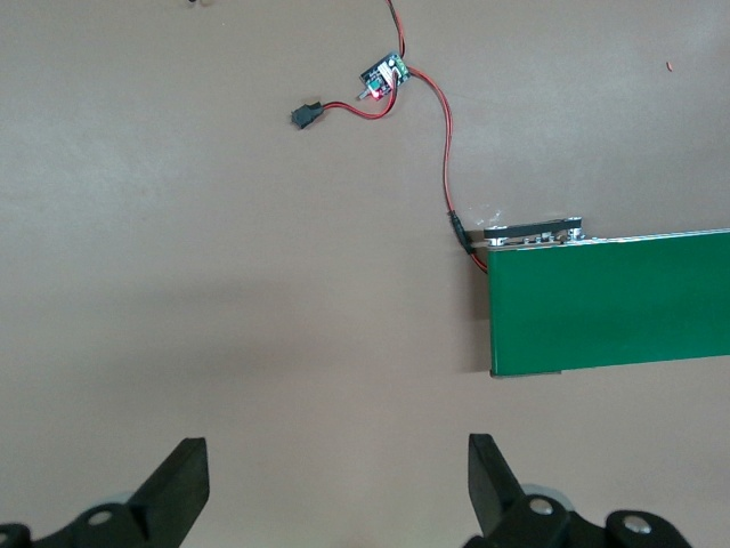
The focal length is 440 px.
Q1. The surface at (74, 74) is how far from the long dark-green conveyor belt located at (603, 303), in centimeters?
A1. approx 67.7cm

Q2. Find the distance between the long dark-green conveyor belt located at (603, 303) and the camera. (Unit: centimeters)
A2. Estimated at 50.5cm.

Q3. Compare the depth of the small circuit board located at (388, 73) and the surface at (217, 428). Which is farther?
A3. Probably the surface at (217, 428).

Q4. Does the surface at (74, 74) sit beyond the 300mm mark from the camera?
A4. yes

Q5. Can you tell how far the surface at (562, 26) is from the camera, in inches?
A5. It's about 20.2in away.

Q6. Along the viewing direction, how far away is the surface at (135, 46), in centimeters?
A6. It's 51.6cm away.

